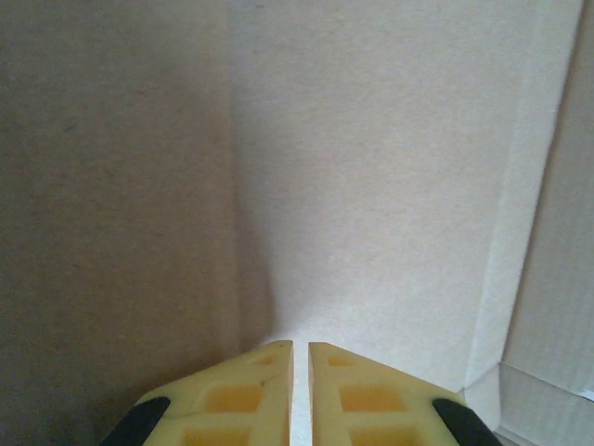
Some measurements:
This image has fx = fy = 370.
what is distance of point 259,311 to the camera 94 mm
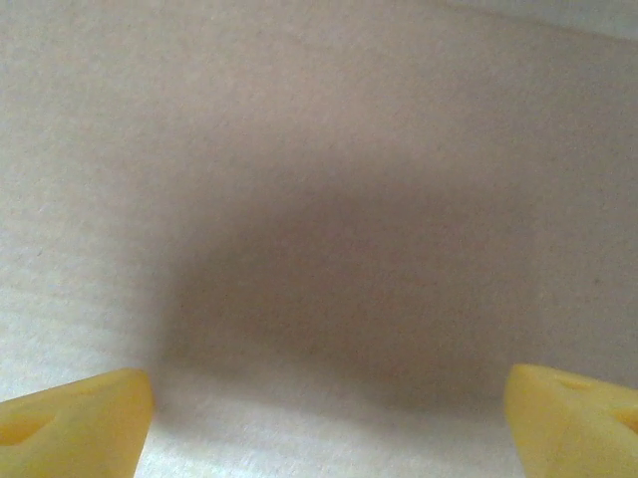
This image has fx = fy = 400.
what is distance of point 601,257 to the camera 122 mm
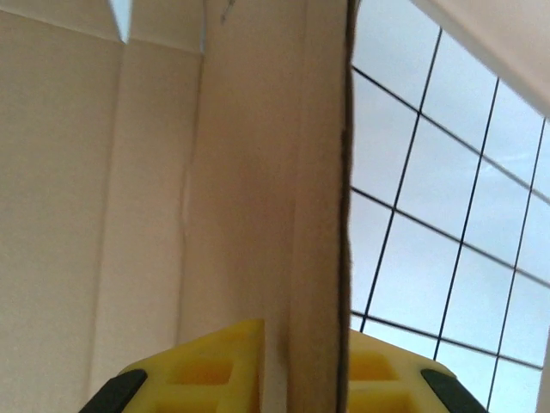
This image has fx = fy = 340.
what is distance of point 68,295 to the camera 201 mm
